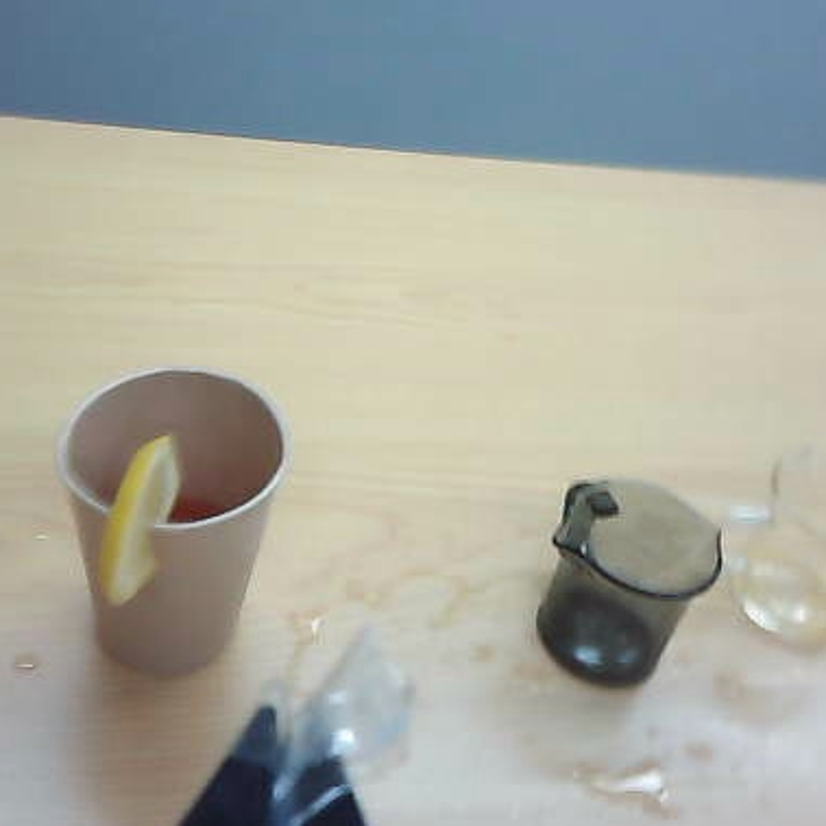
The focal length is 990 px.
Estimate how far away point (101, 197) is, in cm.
61.8
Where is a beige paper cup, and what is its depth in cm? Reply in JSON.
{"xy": [177, 545], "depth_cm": 30.6}
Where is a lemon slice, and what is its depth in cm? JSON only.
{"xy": [136, 519], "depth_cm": 27.8}
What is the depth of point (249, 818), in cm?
8.1
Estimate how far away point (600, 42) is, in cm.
184.4
